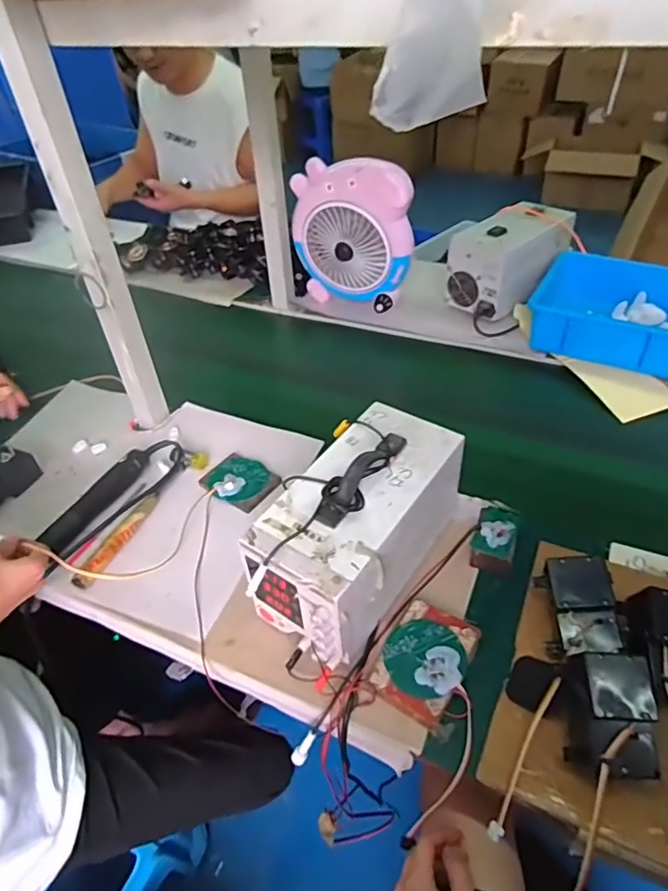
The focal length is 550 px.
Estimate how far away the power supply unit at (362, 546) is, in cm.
64.0
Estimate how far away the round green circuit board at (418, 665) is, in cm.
59.8
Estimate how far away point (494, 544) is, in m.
0.673
